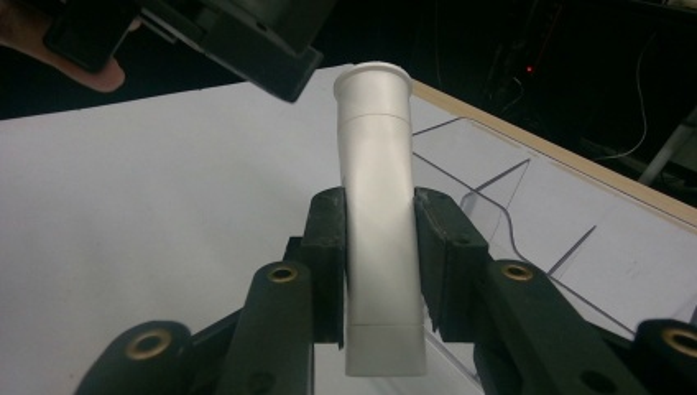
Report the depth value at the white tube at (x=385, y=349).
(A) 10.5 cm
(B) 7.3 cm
B
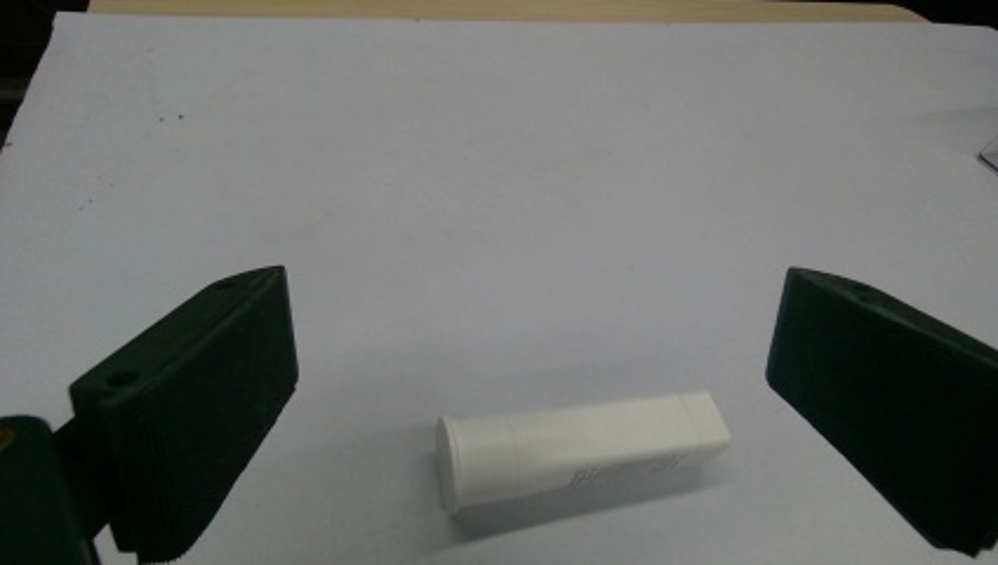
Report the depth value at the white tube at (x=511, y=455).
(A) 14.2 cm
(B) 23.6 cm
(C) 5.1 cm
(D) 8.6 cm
A
